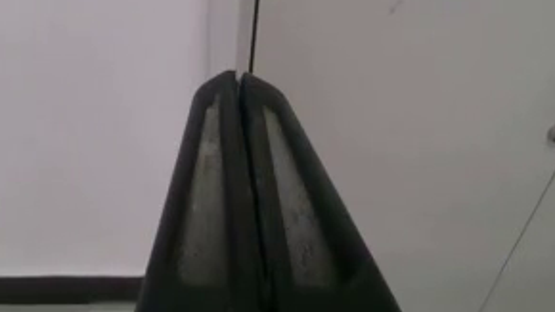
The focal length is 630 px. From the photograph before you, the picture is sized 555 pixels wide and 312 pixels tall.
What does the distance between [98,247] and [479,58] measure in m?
0.72

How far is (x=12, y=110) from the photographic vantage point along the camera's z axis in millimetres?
784

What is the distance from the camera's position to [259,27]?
0.40 m

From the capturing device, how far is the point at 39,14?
27.59 inches

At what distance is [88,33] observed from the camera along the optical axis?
72.6 cm

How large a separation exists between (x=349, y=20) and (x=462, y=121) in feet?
0.46

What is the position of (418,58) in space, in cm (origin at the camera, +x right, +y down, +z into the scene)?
(9.4, -6.8, 44.5)

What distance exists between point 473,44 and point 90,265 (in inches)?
30.30

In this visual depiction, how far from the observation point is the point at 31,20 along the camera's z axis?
27.69 inches

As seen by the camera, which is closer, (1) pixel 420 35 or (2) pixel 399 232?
(1) pixel 420 35

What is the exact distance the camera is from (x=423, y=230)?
0.59 metres

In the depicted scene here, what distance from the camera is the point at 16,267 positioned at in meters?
0.99

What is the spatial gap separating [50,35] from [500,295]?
0.58m

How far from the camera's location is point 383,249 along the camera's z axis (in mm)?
597

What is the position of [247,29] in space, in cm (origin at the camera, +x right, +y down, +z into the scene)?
(-2.1, -8.2, 40.1)

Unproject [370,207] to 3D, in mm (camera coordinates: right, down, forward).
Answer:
(75, 43, 550)

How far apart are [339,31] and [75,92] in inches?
18.67

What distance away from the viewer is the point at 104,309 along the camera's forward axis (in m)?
1.06

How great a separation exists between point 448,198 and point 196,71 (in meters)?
0.36

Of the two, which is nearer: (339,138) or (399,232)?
(339,138)
